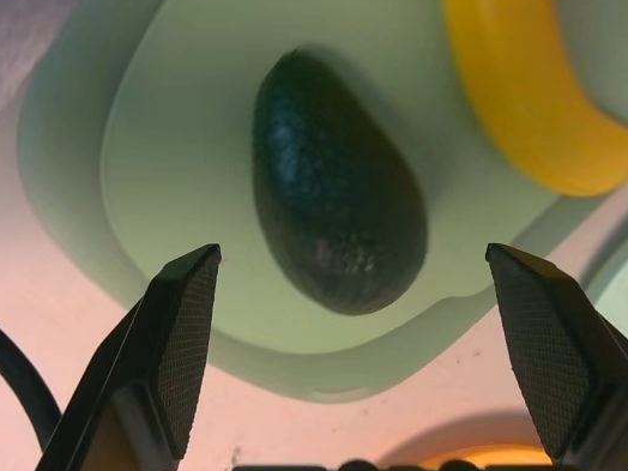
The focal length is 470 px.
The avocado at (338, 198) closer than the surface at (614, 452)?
nope
